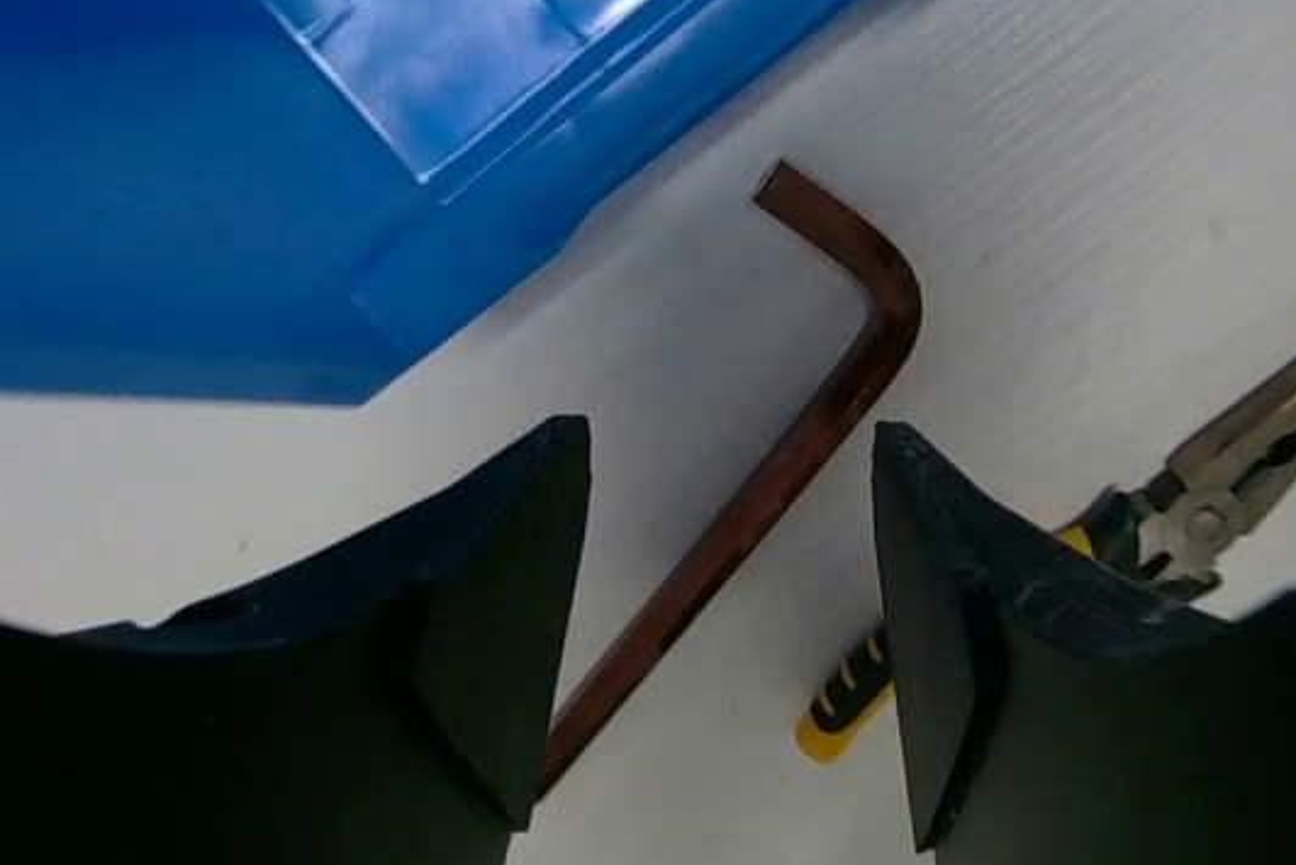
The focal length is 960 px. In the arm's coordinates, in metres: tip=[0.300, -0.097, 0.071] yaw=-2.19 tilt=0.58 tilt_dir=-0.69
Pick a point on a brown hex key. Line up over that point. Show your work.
Brown hex key: at (846, 398)
Where the gripper would land: (726, 333)
Error right in the picture ≈ 0.026 m
Error up in the picture ≈ -0.014 m
Picture right, in the arm's axes = (cos(yaw), sin(yaw)) = (cos(-2.19), sin(-2.19)) = (-0.580, -0.814)
Picture up, in the arm's axes = (-sin(yaw), cos(yaw)) = (0.814, -0.580)
Move = error right * picture right + error up * picture up = 0.026 * (-0.580, -0.814) + (-0.014) * (0.814, -0.580) = (-0.026, -0.013) m
Goal = tip + move = (0.300, -0.097) + (-0.026, -0.013) = (0.274, -0.110) m
Distance to move = sqrt((-0.026)^2 + (-0.013)^2) = 0.029 m
Lined up before the move (within 0.02 m)? 0.029 >= 0.02, so no
